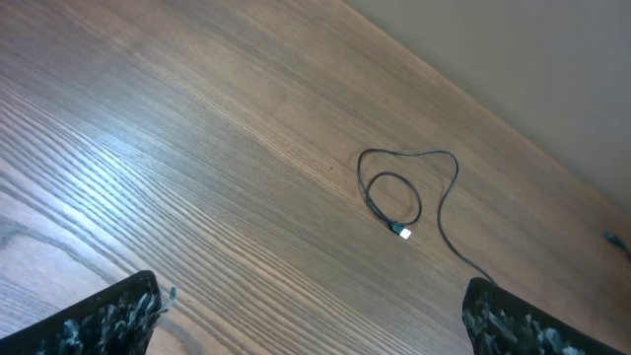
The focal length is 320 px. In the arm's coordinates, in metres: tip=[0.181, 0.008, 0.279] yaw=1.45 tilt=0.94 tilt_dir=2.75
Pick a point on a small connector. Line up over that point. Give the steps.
Small connector: pixel (397, 228)
Spot straight below the gripper: (219, 314)
Offset right in the picture: about 0.240 m
Offset up in the picture: about 0.122 m
Picture right, in the arm's axes = (cos(yaw), sin(yaw)) = (cos(1.45), sin(1.45)) = (0.121, 0.993)
Picture up, in the arm's axes = (-sin(yaw), cos(yaw)) = (-0.993, 0.121)
Move = offset right * picture right + offset up * picture up = 0.240 * (0.121, 0.993) + 0.122 * (-0.993, 0.121) = (-0.092, 0.253) m
Goal = tip + move = (0.181, 0.008) + (-0.092, 0.253) = (0.089, 0.261) m
Length of the move = sqrt((-0.092)^2 + 0.253^2) = 0.269 m
Lined up to begin with (within 0.02 m)? 0.269 >= 0.02, so no
